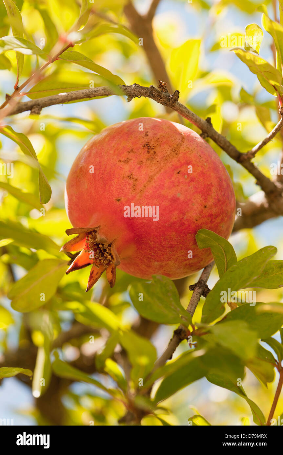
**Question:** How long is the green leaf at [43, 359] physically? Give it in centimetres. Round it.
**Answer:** 5

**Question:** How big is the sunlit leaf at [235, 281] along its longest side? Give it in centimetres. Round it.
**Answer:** 5

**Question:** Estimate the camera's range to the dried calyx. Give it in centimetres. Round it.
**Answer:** 30

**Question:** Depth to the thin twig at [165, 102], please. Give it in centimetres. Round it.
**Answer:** 28

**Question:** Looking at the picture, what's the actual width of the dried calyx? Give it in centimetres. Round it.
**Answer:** 3

